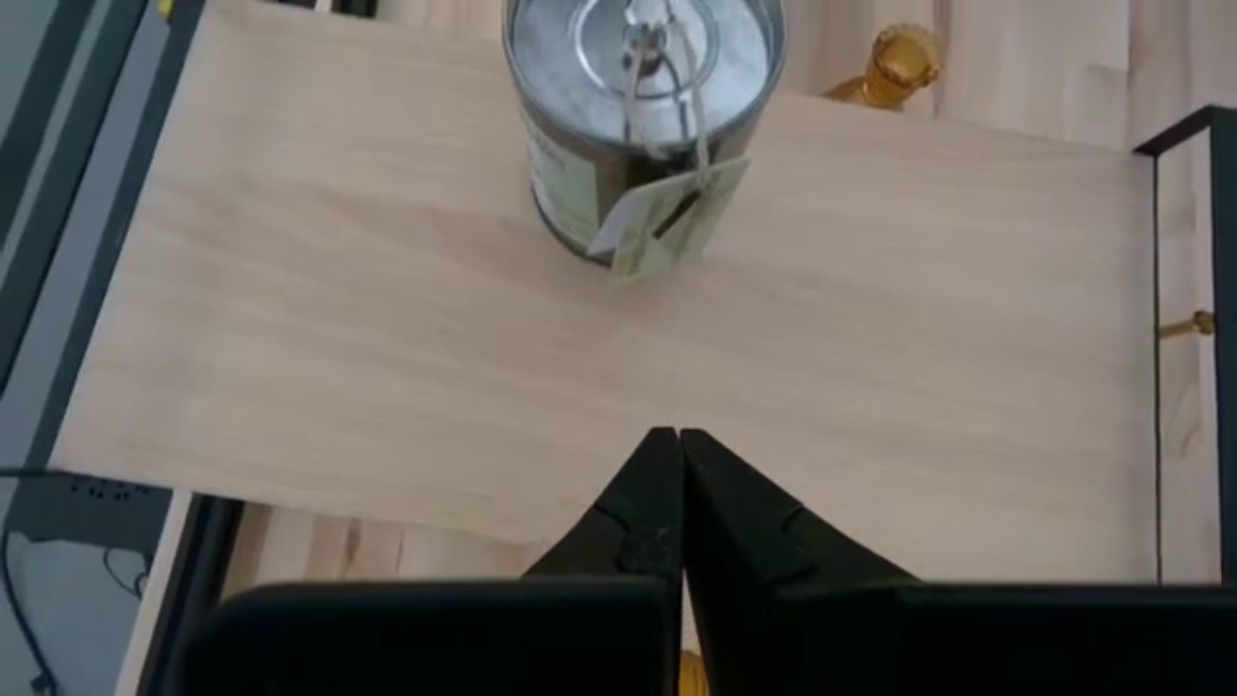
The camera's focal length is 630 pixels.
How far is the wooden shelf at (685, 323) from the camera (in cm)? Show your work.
Physical size ≈ 39.7 cm
Endpoints: (130, 230), (1149, 402)
Size in pixels = √((1149 - 130)² + (402 - 230)²) = 1033 px
Depth = focal length · physical size / size in pixels = 630 · 39.7 / 1033 = 24.2 cm
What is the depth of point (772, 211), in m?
0.249
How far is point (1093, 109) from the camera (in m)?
0.434
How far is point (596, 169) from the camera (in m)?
0.167
